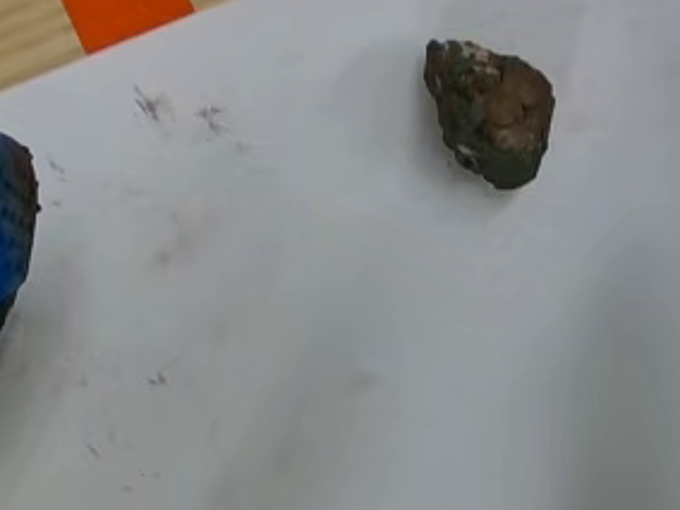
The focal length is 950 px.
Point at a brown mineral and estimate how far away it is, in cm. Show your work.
Position in the image: (492, 113)
Endpoints: (473, 173), (495, 50)
Size in pixels = sqrt((495 - 473)**2 + (173 - 50)**2) = 125 px
Actual size ~ 2.1 cm
Distance = focal length * actual size / size in pixels = 950 * 2.1 / 125 = 16.0 cm
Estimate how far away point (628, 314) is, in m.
0.177
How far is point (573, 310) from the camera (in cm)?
17.5
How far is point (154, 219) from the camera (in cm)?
16.5
